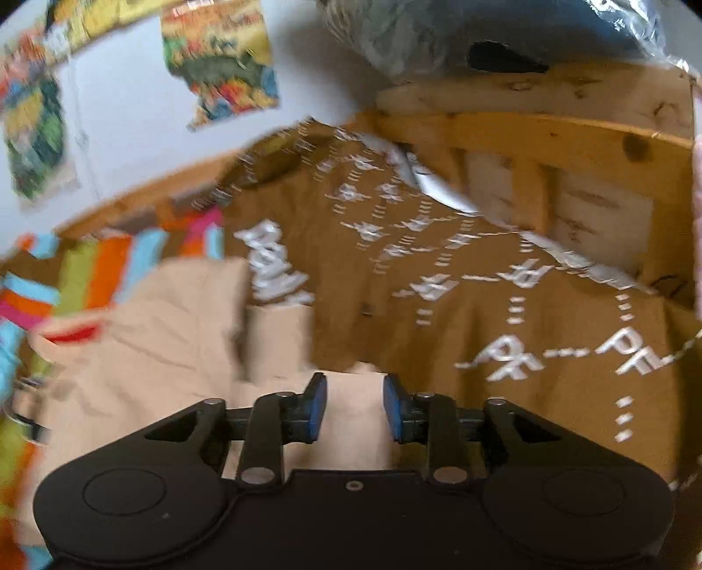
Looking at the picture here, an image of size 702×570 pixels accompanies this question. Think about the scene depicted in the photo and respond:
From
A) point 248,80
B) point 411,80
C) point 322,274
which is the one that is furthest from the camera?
point 248,80

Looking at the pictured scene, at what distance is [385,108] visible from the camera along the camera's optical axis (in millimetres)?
665

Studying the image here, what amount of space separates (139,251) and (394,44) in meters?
0.65

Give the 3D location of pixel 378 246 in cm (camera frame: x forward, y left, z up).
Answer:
(39.4, -2.8, 6.7)

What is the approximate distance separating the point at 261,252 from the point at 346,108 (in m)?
0.48

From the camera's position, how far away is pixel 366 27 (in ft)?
1.28

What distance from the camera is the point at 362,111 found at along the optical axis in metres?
0.69

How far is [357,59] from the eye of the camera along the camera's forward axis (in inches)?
26.57

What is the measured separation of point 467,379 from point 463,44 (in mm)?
364

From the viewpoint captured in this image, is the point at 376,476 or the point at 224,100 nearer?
the point at 376,476

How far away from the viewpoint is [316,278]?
41.4 centimetres

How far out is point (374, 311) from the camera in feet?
0.99

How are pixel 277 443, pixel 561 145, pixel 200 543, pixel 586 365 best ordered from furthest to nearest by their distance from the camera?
pixel 561 145, pixel 586 365, pixel 277 443, pixel 200 543

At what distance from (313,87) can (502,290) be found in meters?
0.74

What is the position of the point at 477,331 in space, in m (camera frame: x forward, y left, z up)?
(0.208, -0.081, -0.020)

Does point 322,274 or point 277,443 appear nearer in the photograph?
point 277,443

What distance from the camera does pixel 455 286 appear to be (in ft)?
0.81

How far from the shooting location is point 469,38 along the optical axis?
26.5 centimetres

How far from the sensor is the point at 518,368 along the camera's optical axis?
6.75 inches

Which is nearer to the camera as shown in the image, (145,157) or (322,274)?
(322,274)

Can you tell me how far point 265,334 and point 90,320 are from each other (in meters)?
0.42

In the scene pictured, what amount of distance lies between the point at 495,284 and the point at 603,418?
0.13 metres

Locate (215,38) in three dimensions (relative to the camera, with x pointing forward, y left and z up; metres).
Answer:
(0.559, 0.347, 0.650)
